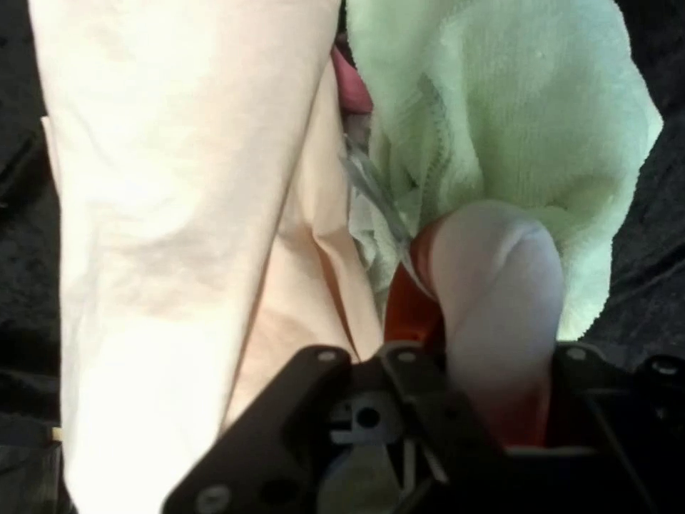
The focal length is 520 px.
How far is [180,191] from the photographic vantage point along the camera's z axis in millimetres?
203

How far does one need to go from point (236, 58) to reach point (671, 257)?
269 mm

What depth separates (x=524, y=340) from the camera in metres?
0.120

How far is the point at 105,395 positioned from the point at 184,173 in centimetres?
9.3

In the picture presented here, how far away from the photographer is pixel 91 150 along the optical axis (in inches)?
8.24

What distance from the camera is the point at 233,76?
7.73 inches

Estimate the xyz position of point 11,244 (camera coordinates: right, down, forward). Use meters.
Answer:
(-0.175, -0.007, 0.295)

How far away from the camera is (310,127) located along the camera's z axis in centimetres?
21.0

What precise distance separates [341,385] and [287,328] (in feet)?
0.335

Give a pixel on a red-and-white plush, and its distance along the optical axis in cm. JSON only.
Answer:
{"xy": [501, 279], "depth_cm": 12.1}

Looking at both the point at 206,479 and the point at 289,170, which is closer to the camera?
the point at 206,479

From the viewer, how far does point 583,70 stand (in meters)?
0.148

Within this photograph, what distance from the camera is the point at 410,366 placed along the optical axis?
4.62 inches

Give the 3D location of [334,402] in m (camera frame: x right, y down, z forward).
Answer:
(-0.002, 0.030, 0.108)

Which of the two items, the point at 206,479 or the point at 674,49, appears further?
the point at 674,49

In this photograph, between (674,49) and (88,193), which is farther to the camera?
(674,49)

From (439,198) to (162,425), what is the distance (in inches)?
5.64

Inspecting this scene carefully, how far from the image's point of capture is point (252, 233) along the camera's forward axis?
0.674 feet
